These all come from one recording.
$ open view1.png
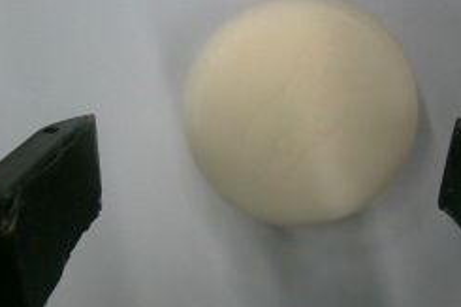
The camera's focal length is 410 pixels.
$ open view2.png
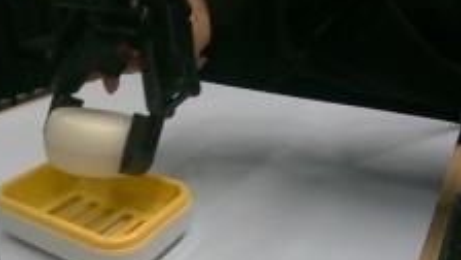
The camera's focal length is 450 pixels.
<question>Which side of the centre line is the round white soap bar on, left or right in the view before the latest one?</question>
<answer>Right.</answer>
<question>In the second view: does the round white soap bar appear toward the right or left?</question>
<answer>Left.</answer>
